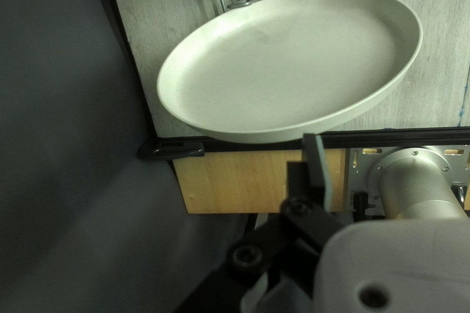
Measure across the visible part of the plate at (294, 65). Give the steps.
Actual size ~ 23.8 cm
Opposite edges: (160, 101), (422, 29)
Size in pixels = sqrt((422 - 160)**2 + (101 - 29)**2) = 272 px
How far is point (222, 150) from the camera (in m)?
0.52
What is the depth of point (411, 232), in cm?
7.8
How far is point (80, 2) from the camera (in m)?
0.42
